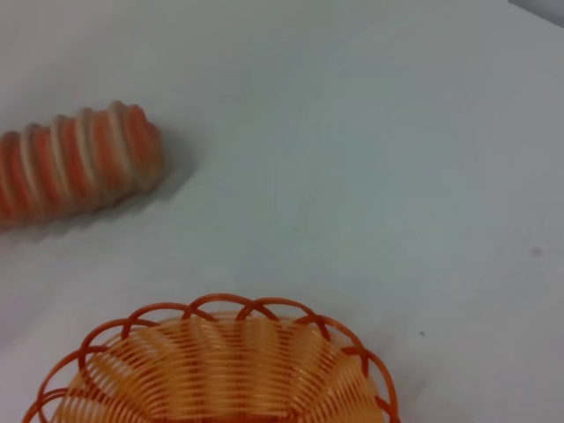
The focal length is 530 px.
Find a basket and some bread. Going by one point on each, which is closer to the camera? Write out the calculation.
Basket: pixel (220, 365), depth ≈ 26.0 cm
Bread: pixel (76, 167), depth ≈ 31.8 cm
Compare the depths: 26.0 < 31.8
Closer: basket
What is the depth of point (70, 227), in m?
0.342
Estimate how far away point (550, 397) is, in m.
0.266
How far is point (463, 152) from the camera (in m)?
0.328
